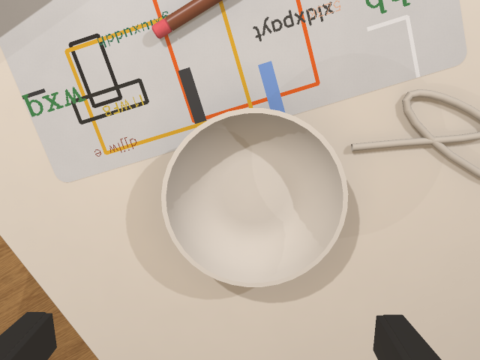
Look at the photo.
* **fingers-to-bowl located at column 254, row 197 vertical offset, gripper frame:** 6 millimeters up
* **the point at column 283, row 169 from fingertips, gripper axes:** 35 millimeters to the right / 25 millimeters up / 135 millimeters forward
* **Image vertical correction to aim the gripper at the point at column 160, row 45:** up
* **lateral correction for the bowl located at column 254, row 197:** right
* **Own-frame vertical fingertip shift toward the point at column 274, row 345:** down
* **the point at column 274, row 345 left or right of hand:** right
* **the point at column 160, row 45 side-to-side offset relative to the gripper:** 44 millimeters to the left
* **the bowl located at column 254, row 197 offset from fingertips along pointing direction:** 135 millimeters
